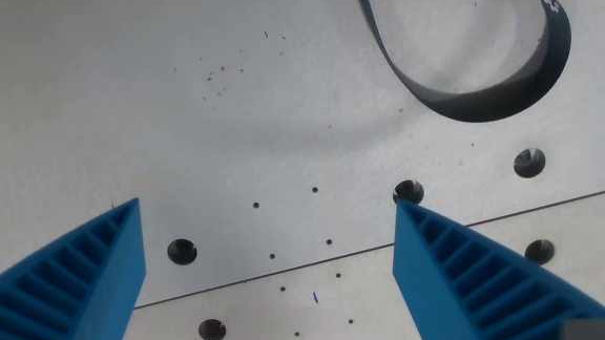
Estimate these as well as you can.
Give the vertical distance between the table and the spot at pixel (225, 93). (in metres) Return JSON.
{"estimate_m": 0.000}
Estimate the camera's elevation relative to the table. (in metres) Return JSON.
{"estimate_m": 0.338}
